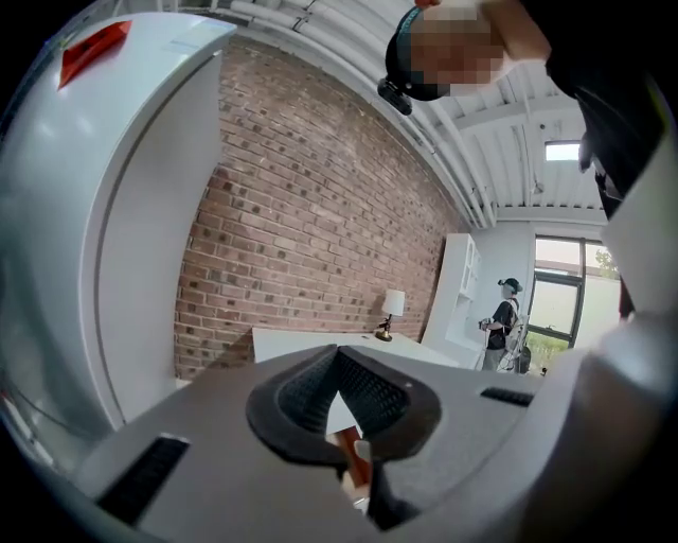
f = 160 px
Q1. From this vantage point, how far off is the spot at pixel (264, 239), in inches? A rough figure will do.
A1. The depth is 28in.

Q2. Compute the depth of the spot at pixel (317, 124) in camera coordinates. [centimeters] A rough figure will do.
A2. Maybe 76cm.

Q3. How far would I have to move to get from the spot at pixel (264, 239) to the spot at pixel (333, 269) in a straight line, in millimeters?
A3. Somewhere around 430mm.

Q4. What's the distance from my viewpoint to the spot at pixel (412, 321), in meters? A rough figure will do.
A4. Roughly 1.58m.

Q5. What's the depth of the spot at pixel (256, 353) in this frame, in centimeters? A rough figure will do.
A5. Close to 54cm.

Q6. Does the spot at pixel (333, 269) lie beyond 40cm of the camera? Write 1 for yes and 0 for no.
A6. 1

